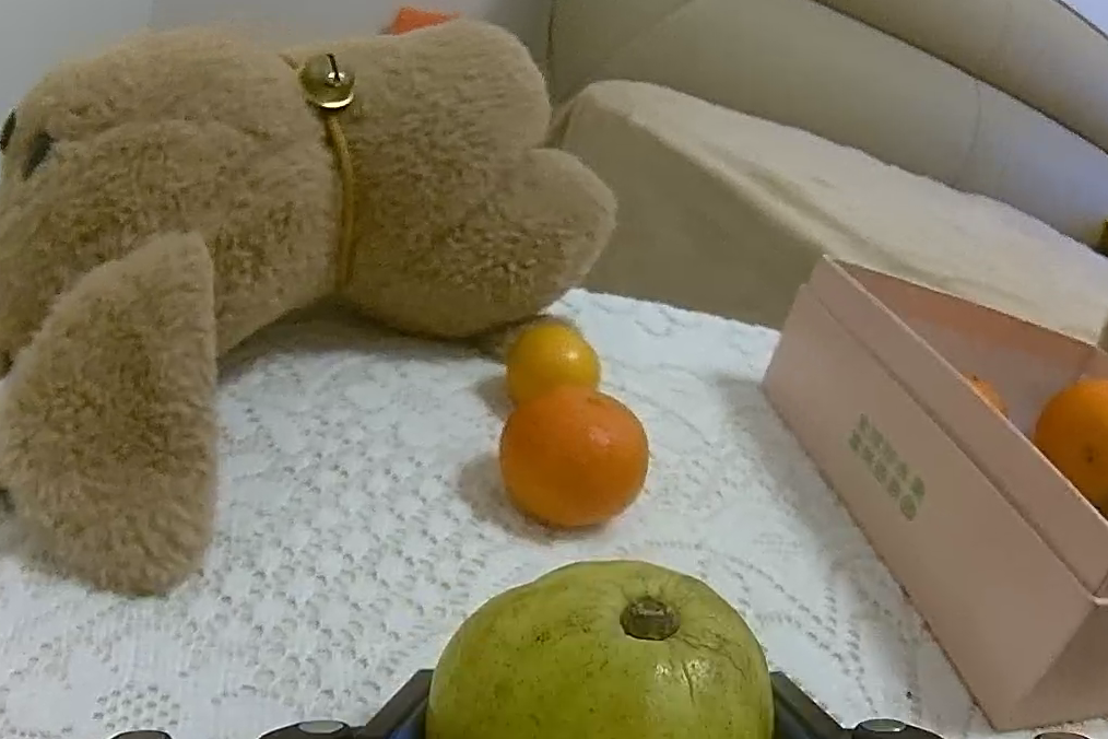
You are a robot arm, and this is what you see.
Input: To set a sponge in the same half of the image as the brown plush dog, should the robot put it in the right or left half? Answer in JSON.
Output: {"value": "left"}
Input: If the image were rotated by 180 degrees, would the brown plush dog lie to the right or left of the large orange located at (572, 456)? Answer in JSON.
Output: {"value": "right"}
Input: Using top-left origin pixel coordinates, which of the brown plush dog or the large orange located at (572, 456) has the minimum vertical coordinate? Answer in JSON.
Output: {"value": "the brown plush dog"}
